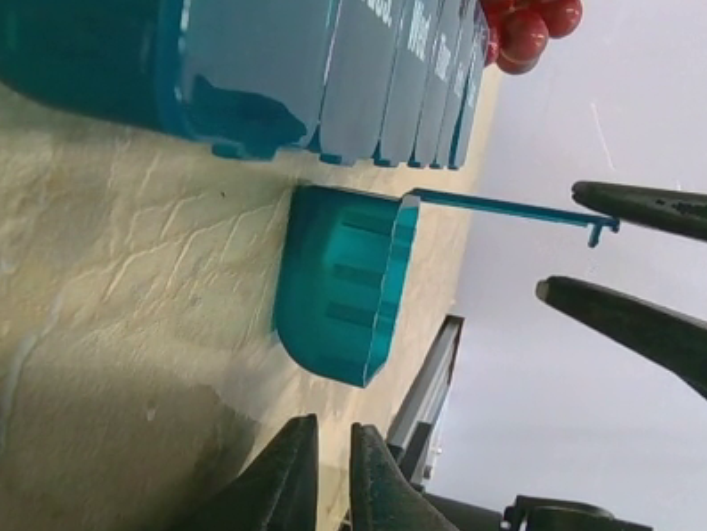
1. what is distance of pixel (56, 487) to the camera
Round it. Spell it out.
Three inches.
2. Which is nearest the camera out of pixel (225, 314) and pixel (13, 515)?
Pixel (13, 515).
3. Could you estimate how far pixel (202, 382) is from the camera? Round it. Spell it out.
Five inches.
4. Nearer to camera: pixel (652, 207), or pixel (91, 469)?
Pixel (91, 469).
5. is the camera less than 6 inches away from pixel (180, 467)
Yes.
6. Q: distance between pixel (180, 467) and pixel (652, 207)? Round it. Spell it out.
Four inches.
